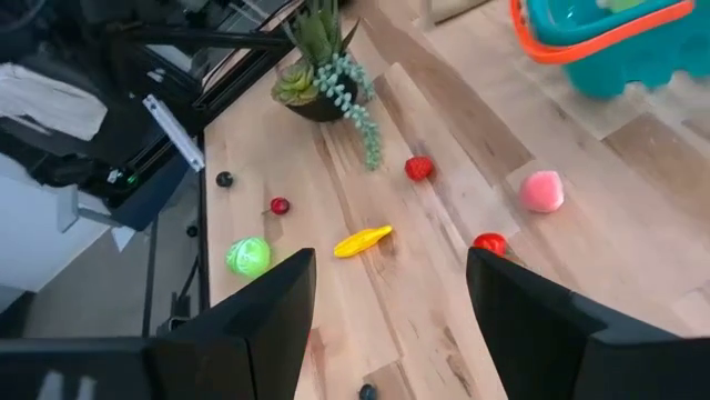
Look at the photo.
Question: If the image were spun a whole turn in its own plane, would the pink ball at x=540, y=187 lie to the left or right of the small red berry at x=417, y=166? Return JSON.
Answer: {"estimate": "right"}

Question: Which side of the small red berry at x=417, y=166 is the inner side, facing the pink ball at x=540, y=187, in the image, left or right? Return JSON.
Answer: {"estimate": "right"}

